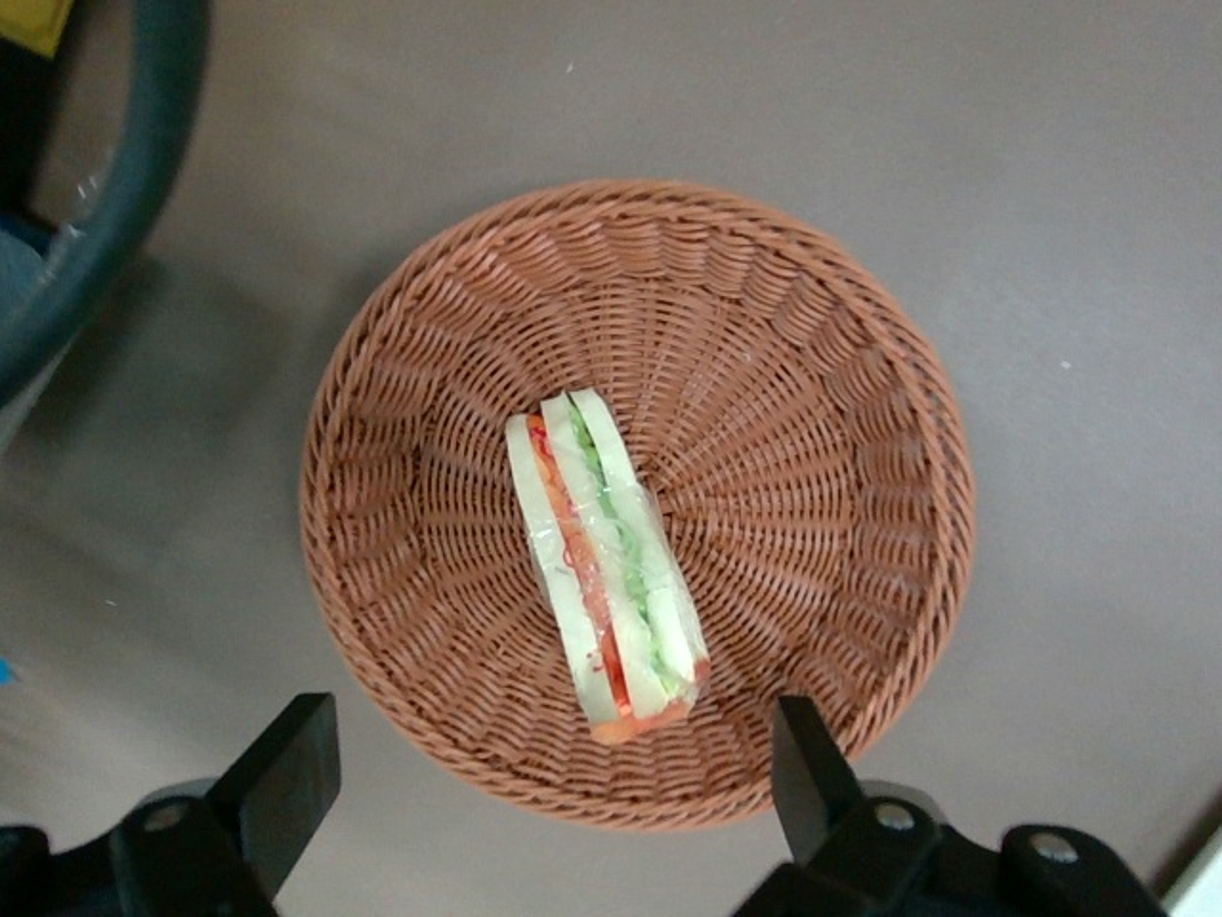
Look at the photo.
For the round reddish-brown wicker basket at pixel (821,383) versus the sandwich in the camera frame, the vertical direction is up.
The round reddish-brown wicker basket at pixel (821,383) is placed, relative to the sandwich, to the right in this shot.
